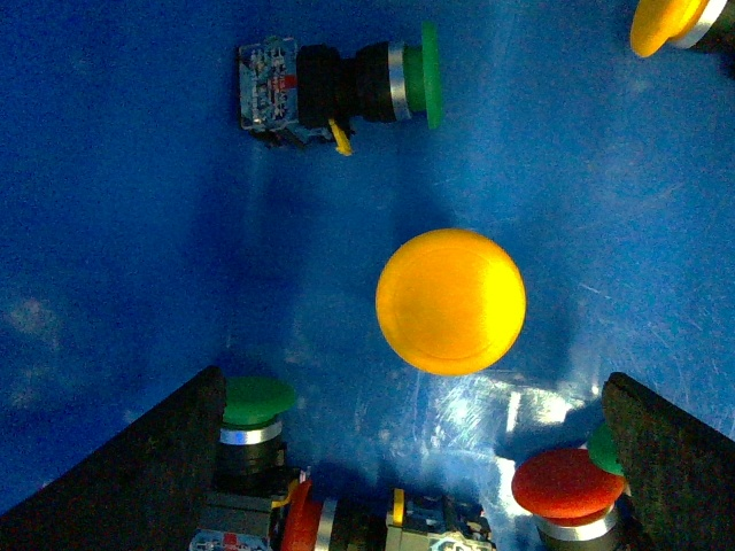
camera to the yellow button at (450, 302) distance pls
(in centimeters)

11.3 centimeters

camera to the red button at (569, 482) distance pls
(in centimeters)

16.1 centimeters

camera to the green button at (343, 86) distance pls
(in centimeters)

16.5 centimeters

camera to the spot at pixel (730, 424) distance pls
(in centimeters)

17.5 centimeters

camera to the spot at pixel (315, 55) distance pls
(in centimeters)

16.4 centimeters

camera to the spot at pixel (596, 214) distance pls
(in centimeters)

18.2 centimeters

